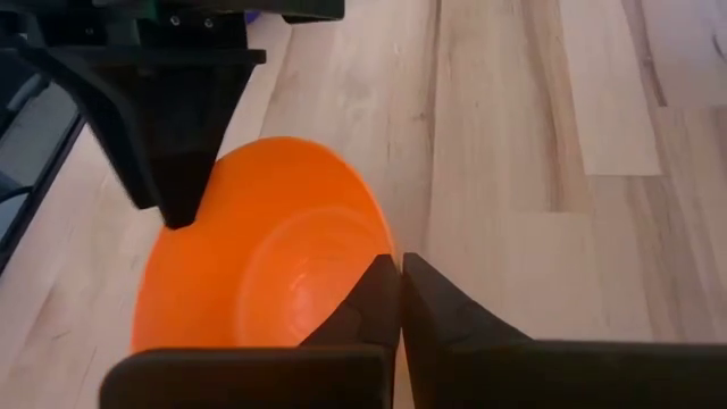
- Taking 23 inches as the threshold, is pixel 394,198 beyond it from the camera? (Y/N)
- N
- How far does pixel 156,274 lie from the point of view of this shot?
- 15.7 centimetres
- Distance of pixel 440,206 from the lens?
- 23.9 centimetres
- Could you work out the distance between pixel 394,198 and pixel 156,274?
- 14.7 centimetres
